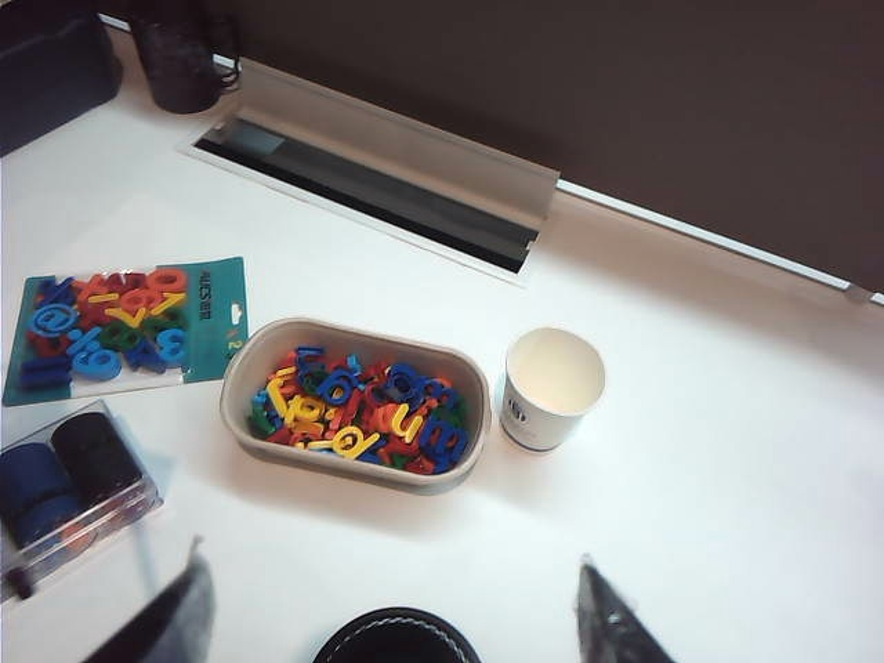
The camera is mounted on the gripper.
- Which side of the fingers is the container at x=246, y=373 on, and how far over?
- left 14.9 centimeters
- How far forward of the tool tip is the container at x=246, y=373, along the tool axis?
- 31.6 centimeters
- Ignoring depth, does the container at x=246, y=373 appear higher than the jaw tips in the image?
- yes
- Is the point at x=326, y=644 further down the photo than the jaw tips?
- yes
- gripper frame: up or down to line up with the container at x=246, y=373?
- down
